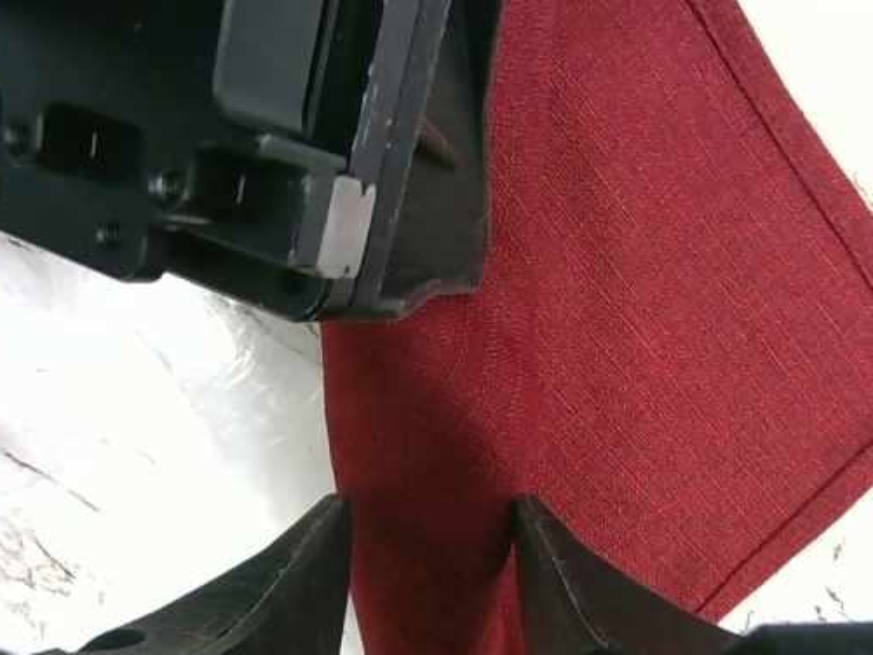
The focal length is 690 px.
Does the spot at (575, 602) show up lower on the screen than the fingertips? yes
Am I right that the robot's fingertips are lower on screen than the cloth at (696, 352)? yes
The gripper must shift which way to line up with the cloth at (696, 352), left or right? right
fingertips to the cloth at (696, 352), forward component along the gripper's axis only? about 0.051 metres
